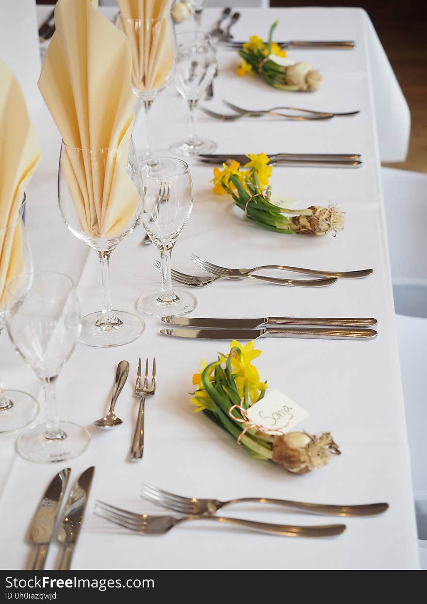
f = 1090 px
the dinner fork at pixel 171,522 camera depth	85.1 centimeters
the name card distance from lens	94.3 centimeters
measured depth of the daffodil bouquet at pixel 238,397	94.1 centimeters
